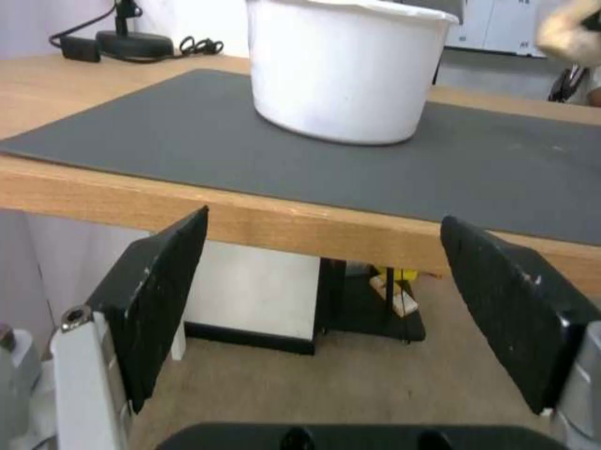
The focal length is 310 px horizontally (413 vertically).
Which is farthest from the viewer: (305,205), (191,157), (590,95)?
(590,95)

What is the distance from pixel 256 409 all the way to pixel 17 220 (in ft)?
2.842

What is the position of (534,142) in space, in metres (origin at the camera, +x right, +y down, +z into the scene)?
(0.311, -0.082, 0.394)

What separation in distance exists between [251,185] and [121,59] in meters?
0.510

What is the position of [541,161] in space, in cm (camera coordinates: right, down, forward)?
(27.1, -5.4, 33.3)

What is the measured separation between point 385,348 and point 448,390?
0.797 feet

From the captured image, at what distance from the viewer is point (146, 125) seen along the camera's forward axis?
0.285 metres

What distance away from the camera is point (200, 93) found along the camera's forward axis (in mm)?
402

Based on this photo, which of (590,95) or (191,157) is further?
(590,95)

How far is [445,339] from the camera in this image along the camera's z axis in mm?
1261

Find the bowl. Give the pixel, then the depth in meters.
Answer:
(345,68), 0.261 meters

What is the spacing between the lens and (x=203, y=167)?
230mm

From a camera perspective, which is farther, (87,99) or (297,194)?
(87,99)

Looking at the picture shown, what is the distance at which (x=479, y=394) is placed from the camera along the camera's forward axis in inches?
43.09

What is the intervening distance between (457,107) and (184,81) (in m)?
0.454

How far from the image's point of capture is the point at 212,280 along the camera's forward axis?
1.082m

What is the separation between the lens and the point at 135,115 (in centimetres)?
30.3

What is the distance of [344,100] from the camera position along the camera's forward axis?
0.274 m
